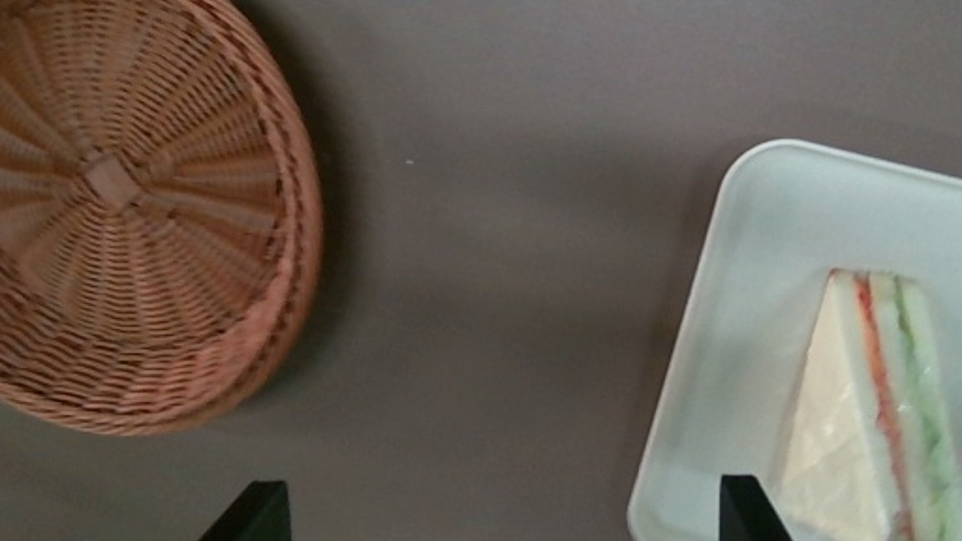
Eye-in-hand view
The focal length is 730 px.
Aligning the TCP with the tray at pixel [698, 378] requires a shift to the right.
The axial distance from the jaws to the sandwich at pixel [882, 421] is 17.0 cm.
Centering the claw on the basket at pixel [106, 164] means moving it 25.5 cm left and 4.0 cm up.
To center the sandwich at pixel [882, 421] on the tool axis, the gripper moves 16.9 cm right and 7.2 cm down.
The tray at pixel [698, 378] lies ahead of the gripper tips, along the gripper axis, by 24.5 cm.
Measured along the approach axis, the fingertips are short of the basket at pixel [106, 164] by 28.4 cm.
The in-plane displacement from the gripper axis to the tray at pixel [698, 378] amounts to 9.6 cm right and 8.0 cm down.
